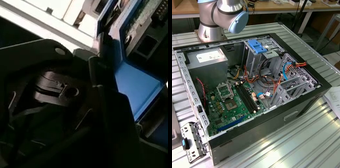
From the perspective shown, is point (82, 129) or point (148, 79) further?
point (148, 79)

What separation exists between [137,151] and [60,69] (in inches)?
1.94

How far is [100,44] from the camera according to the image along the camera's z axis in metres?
0.15

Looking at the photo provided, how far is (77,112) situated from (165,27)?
0.06 metres

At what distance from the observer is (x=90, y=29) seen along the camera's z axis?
352 mm

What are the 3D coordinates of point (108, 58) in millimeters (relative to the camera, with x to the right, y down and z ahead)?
(13, -13, 138)

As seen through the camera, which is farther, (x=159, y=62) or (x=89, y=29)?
(x=89, y=29)

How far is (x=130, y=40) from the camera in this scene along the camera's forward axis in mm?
136

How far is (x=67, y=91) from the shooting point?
11.0 cm

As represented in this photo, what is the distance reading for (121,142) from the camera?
0.08 meters

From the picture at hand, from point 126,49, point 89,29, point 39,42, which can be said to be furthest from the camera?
point 89,29

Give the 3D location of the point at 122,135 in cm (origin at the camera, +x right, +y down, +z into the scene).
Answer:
(1.2, 1.6, 8.0)

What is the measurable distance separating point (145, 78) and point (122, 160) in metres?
0.06

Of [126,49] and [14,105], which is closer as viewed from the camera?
[14,105]

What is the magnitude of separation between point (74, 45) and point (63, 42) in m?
0.02

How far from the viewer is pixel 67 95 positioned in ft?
0.36

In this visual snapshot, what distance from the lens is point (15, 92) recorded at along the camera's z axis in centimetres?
9.6

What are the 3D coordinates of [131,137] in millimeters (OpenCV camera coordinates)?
(15, 17, 82)

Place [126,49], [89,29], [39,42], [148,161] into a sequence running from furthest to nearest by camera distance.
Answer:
[89,29], [126,49], [39,42], [148,161]

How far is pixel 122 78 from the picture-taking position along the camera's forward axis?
0.420 feet

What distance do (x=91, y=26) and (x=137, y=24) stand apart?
0.714ft

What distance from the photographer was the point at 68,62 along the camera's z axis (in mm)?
113

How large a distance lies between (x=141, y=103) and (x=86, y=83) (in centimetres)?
3.7
